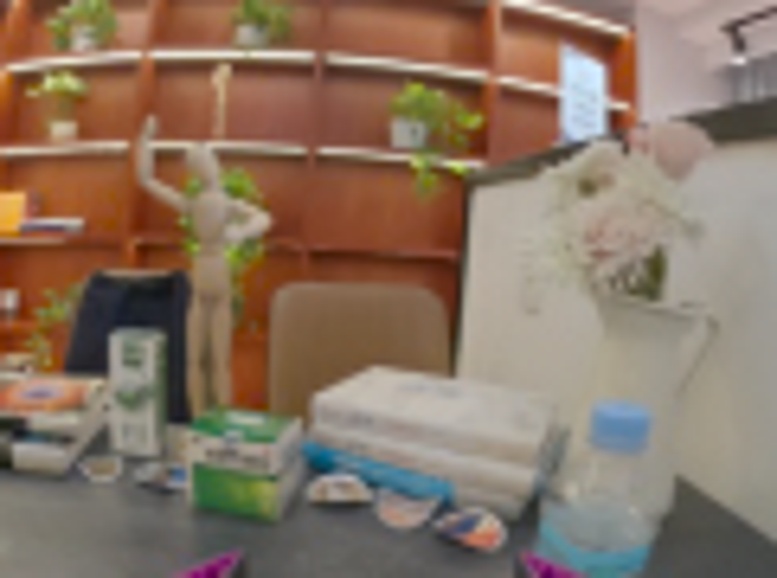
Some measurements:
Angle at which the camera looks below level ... 6°
